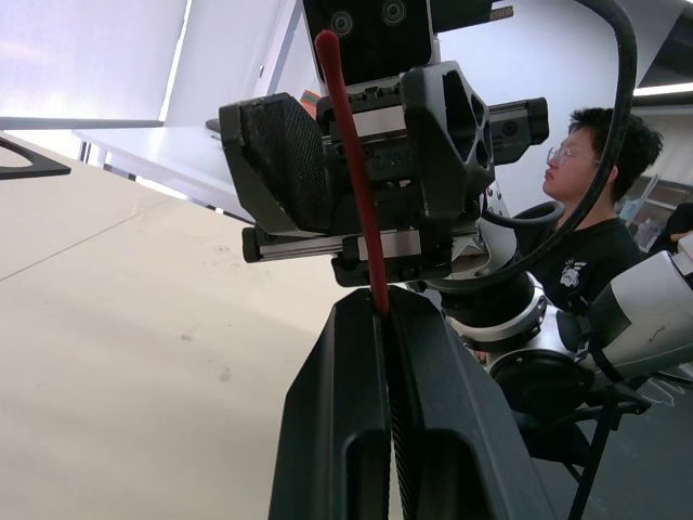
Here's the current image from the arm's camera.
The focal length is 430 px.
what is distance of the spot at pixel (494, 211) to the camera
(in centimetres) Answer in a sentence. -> The camera sees the spot at pixel (494, 211) at a depth of 24.4 cm.
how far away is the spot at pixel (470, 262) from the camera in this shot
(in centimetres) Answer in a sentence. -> From the viewpoint of this photo, the spot at pixel (470, 262) is 26.0 cm away.
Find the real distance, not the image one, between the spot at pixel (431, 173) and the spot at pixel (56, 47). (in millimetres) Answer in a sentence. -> From the spot at pixel (431, 173) to the spot at pixel (56, 47) it is 1269 mm.
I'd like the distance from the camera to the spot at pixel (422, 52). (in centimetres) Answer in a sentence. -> Looking through the camera, the spot at pixel (422, 52) is about 14.5 cm away.
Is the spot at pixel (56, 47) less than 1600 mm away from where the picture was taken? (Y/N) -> Y
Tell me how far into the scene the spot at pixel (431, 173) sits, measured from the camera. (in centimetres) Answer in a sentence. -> Measured from the camera, the spot at pixel (431, 173) is 8.1 cm away.
